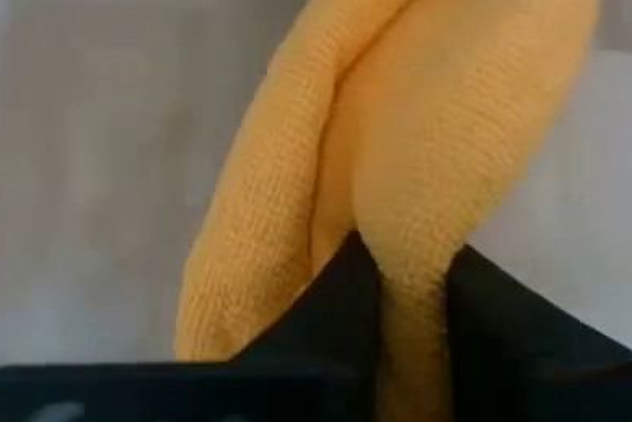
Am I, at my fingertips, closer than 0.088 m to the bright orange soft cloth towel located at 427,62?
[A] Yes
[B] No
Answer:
A
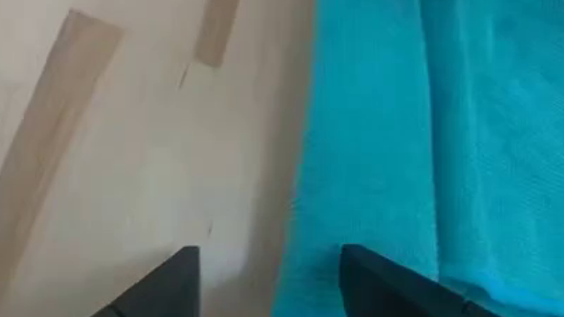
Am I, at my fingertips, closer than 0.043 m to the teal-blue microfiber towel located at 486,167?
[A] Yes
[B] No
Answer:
B
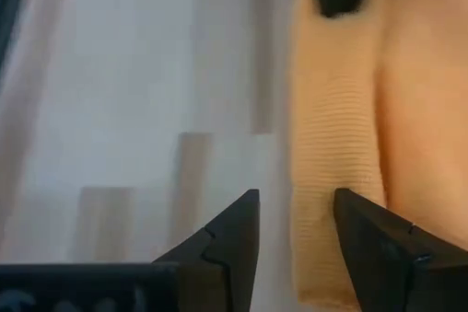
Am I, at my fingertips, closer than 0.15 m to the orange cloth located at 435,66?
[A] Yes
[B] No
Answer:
A
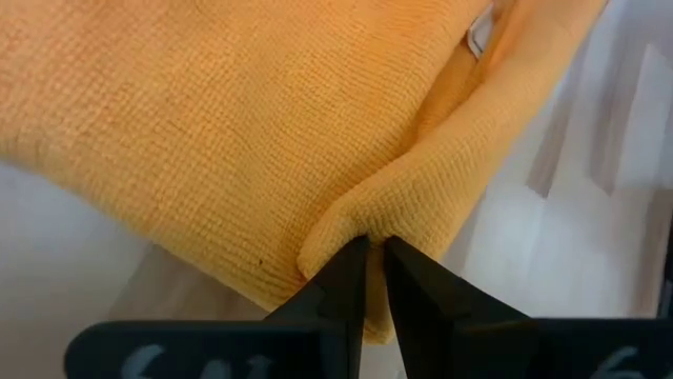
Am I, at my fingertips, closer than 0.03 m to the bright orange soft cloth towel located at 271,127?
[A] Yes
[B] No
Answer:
B
